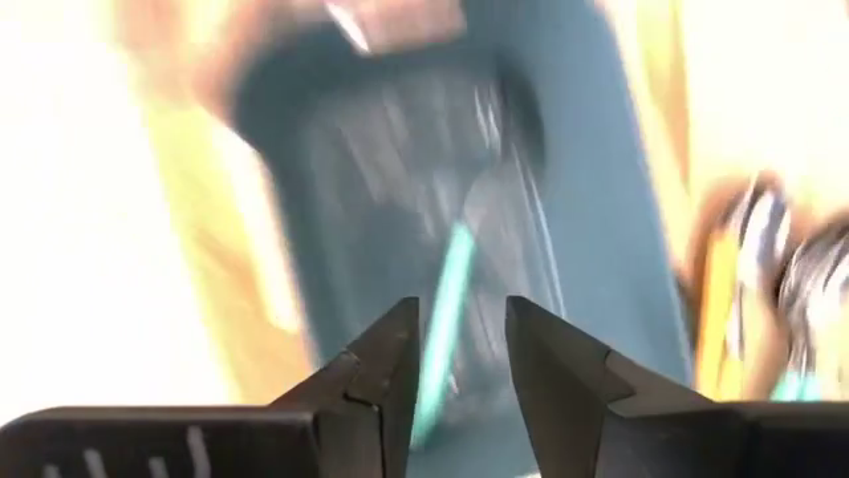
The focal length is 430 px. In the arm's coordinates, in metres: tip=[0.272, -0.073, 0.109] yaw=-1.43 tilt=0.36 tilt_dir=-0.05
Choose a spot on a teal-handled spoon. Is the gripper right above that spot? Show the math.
Teal-handled spoon: pixel (457, 259)
Where the gripper would land: (431, 279)
Gap right in the image ~ 0.014 m
Gap up in the image ~ 0.010 m
Image right, in the arm's axes = (cos(yaw), sin(yaw)) = (cos(-1.43), sin(-1.43)) = (0.140, -0.990)
Image up, in the arm's axes = (-sin(yaw), cos(yaw)) = (0.990, 0.140)
Move = gap right * image right + gap up * image up = 0.014 * (0.140, -0.990) + 0.010 * (0.990, 0.140) = (0.012, -0.012) m
New position = tip + move = (0.272, -0.073) + (0.012, -0.012) = (0.284, -0.085) m
Length of the move = sqrt(0.012**2 + (-0.012)**2) = 0.017 m
Lined up (within 0.02 m)? 0.017 < 0.02, so yes
